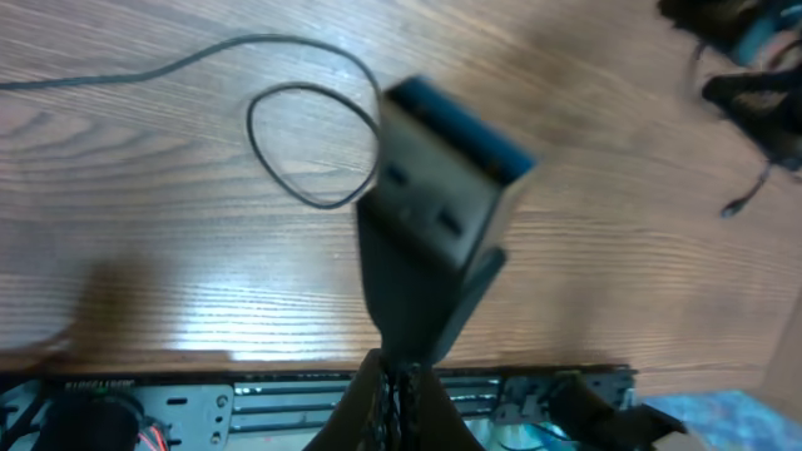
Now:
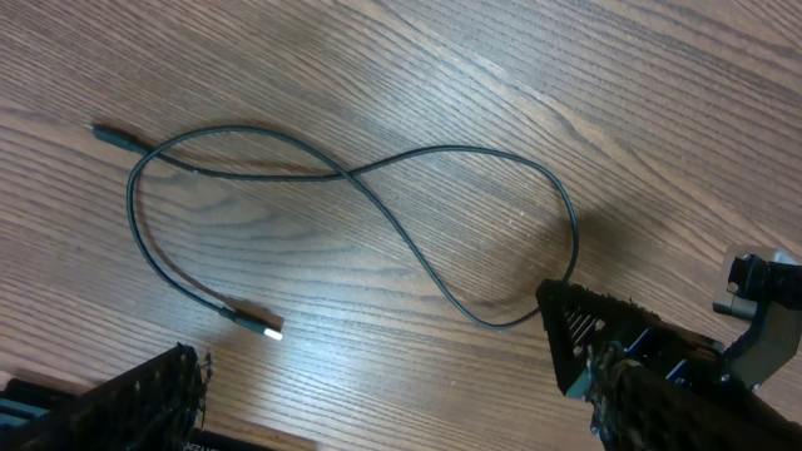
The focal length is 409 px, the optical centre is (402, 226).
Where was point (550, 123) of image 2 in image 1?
out of view
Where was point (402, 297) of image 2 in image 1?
[260, 183]
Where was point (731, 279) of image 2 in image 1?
moved
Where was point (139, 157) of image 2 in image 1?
out of view
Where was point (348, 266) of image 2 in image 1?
[195, 163]
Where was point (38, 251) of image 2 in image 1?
out of view
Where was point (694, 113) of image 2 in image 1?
out of view
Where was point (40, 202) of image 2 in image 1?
out of view
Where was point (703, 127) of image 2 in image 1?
out of view
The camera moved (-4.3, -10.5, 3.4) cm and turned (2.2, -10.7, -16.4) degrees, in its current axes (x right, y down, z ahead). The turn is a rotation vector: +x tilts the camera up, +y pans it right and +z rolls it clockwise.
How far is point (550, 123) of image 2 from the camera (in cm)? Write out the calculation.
Same point in image 1: out of view, so can't triangulate
Estimated depth ≈ 30.3 cm
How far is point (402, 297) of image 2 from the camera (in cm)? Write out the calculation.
Same point in image 1: (260, 183)
Lens distortion: small
Corrected for the turn = (260, 183) rotated by (-2.2, 10.7, 16.4) degrees = (355, 174)
Disparity in y = 174 − 297 = -123 px
Pixels from centre = 174 − 226 = -52 px
Depth = (focal length × move down − pixels from centre × move ahead) / disparity = (409 × (-10.5) − (-52) × 3.4) / (-123) = (-4294.5 − (-176.8)) / (-123) = -4117.7 / (-123) = 33.5 cm
